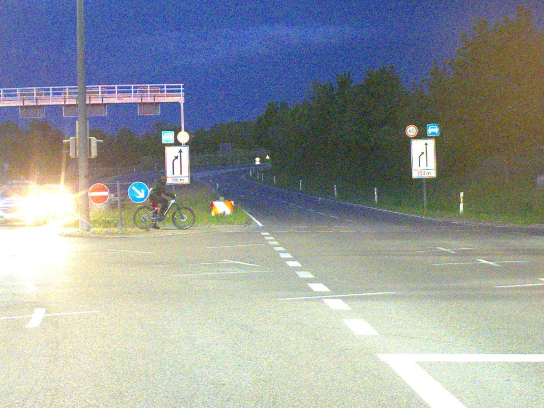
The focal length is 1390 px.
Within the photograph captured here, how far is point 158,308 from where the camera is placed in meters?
17.3

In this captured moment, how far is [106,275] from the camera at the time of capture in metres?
23.6

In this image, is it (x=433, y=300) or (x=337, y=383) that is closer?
(x=337, y=383)

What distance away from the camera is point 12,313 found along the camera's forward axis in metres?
16.4

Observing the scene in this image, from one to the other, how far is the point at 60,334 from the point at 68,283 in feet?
25.0

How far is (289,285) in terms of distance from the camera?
832 inches

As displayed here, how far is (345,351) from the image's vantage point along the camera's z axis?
506 inches

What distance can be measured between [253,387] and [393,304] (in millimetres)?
7777

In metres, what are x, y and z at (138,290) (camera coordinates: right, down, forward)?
(-1.93, 1.24, 20.11)

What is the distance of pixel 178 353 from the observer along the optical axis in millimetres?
12622

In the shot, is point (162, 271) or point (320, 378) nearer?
point (320, 378)

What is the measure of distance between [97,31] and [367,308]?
26.3 m

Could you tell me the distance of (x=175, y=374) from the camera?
36.7 feet

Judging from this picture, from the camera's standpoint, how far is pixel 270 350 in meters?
12.7

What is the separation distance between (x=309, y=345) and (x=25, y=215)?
36.2 m

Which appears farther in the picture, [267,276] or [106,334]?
[267,276]

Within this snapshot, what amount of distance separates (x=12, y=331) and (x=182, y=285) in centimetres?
682

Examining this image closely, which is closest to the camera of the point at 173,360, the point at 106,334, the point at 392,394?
the point at 392,394

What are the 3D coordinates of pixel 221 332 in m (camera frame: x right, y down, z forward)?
(-0.52, 1.33, 14.52)

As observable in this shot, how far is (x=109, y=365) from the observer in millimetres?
11693

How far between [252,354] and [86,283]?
943 centimetres

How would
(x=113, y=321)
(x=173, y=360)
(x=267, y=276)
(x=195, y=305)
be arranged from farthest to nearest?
(x=267, y=276) → (x=195, y=305) → (x=113, y=321) → (x=173, y=360)

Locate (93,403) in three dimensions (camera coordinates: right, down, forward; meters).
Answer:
(-1.26, 1.40, 9.78)
